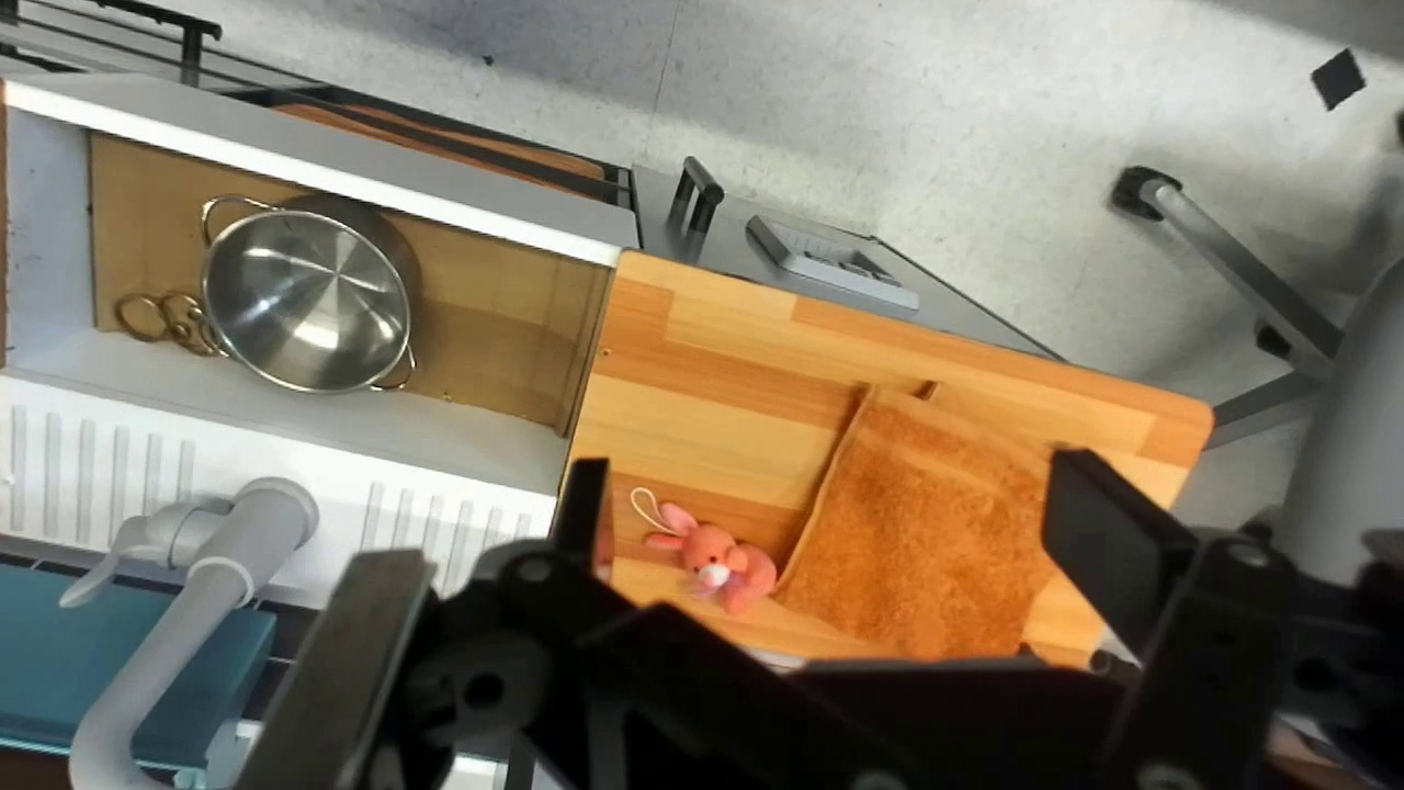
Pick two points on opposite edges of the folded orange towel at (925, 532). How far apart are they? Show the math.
Real size ≈ 16.7 cm
Edge pixels: (817, 487), (1048, 584)
Size in the image = √((1048 - 817)² + (584 - 487)²) = 251 px
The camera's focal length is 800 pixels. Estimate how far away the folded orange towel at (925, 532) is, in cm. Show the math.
Distance = focal length · real size / size in the image = 800 · 16.7 / 251 = 53.2 cm
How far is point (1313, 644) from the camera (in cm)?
10.4
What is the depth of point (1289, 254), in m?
1.119
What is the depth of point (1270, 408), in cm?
100.4
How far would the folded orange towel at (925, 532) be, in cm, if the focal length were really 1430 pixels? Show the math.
Distance = focal length · real size / size in the image = 1430 · 16.7 / 251 = 95.1 cm
